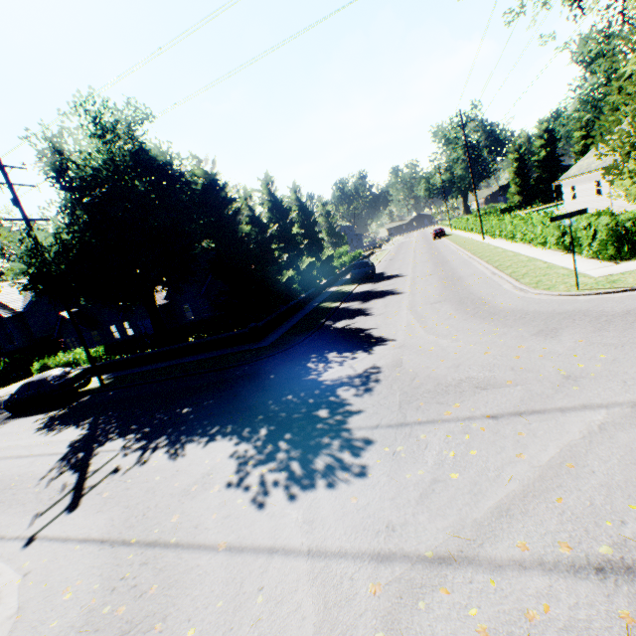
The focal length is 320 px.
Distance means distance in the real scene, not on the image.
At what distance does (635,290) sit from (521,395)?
6.45 metres

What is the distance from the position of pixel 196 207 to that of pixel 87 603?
17645 mm

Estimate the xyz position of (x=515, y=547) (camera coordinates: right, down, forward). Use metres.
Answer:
(2.15, 2.50, 3.47)

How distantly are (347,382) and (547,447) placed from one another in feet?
16.1

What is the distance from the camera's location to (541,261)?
1541 centimetres

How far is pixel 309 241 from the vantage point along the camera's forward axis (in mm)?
32094

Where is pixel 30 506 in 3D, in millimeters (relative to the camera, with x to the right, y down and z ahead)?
(-6714, 4395, 7422)

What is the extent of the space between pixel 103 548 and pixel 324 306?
55.6ft

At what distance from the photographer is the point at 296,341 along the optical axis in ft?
47.4

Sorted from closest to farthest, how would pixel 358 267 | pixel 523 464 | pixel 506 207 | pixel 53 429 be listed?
pixel 523 464, pixel 53 429, pixel 358 267, pixel 506 207

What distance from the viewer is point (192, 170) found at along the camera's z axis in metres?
18.1

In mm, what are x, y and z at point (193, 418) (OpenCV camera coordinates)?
(-3738, 3023, 9531)

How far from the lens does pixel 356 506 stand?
4.63 metres

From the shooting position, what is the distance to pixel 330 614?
3.36 m

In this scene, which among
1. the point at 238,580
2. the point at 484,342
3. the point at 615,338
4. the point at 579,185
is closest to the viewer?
the point at 238,580

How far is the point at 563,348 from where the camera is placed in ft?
23.6

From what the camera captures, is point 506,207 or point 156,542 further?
point 506,207

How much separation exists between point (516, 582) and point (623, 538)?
1.22 metres

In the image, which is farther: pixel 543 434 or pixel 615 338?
pixel 615 338

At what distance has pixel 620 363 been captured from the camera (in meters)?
6.05

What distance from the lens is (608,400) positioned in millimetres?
5184

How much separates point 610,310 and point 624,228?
5.58m

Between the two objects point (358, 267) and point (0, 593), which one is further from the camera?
point (358, 267)
